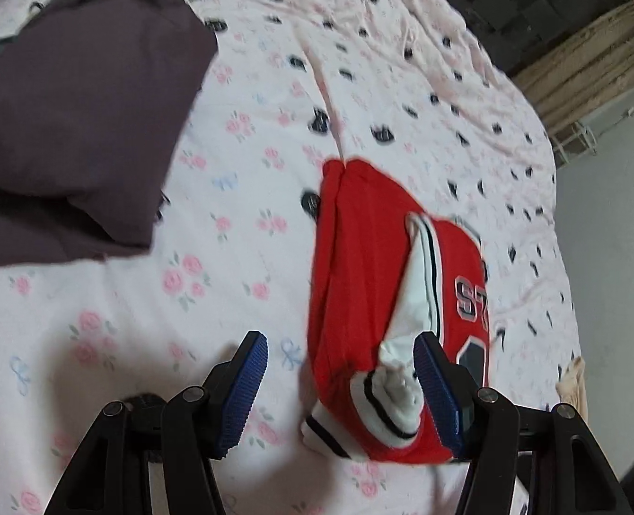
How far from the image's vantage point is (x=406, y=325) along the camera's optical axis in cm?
17.5

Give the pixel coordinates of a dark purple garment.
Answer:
[66,100]

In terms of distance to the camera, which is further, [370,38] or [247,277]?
[370,38]

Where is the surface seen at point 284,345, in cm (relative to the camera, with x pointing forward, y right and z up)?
(15.3, -1.8, -4.8)

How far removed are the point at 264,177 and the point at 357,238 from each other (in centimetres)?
8.0

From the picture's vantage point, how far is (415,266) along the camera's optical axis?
202mm

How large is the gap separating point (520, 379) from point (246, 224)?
36.8cm

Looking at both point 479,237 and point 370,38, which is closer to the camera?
point 479,237

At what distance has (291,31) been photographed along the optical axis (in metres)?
0.36

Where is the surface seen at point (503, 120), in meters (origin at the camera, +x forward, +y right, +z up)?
(0.589, 0.483, 0.369)

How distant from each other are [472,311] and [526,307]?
26.4cm

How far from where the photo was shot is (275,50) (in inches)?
11.94

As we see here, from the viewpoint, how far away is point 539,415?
0.193ft

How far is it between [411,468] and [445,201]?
0.30 m

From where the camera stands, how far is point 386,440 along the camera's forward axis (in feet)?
0.37

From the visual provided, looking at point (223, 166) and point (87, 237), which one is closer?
point (87, 237)

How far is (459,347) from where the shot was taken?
7.33 inches

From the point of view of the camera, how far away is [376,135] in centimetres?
31.6
